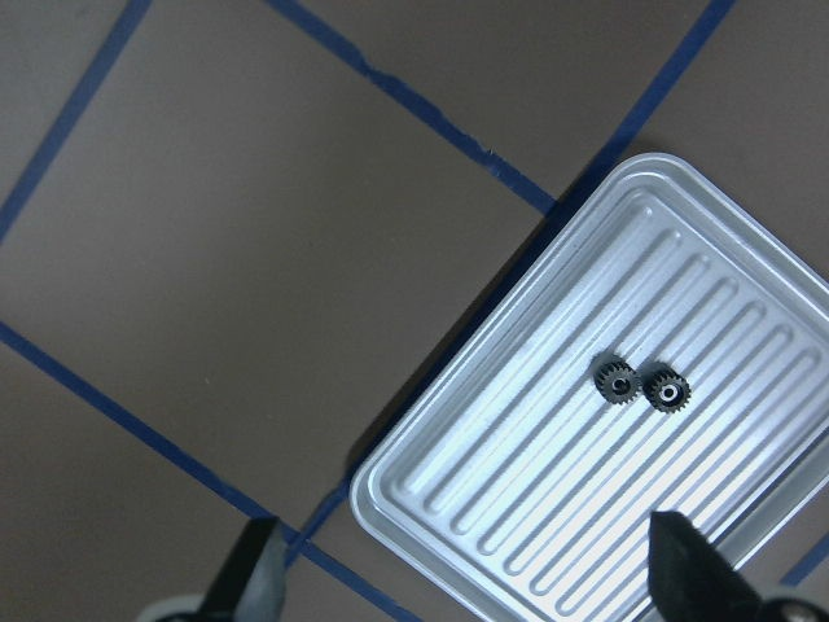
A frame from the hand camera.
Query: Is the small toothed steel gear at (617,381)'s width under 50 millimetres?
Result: yes
